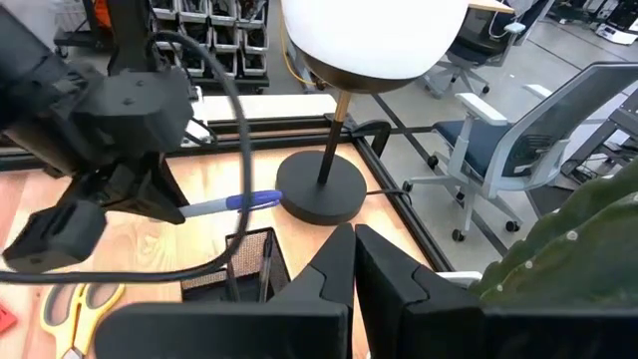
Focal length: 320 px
The depth of the spot at (38, 130) is 18.9 centimeters.
Going straight from the spot at (38, 130) to the spot at (322, 178) covers 37.4 centimeters.
Out of the spot at (326, 321) and the spot at (42, 95), closest to the camera is the spot at (326, 321).
The camera sees the spot at (548, 78) at a depth of 365.8 centimeters.
Of the spot at (322, 178) and the spot at (232, 59), the one sitting further away is the spot at (232, 59).
From the viewpoint of this photo, the spot at (263, 167) is 56.5 centimeters away.
Taking depth into account, the spot at (326, 321) and the spot at (263, 167) are 54.2 centimeters apart.
